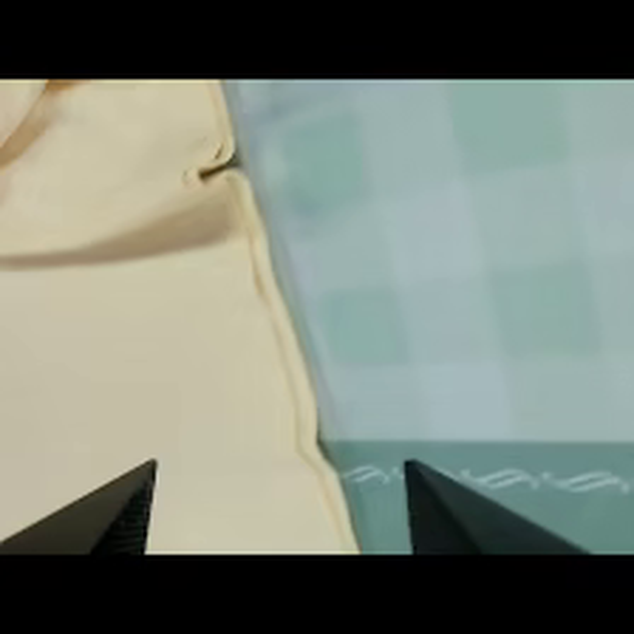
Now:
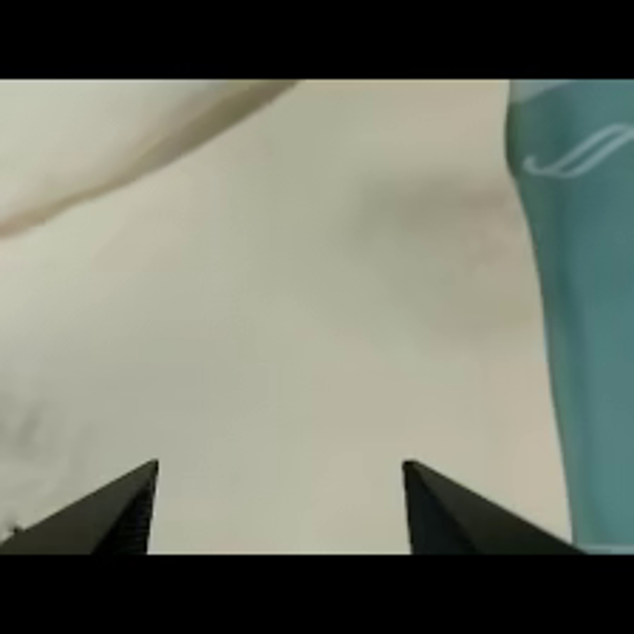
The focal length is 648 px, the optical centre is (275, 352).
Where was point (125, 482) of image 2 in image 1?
on the gripper
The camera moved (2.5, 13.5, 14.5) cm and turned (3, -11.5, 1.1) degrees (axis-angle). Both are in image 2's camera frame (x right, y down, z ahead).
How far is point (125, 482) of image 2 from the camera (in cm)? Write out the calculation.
In image 1: it moves with the camera, so can't triangulate
Depth ~ 17.4 cm
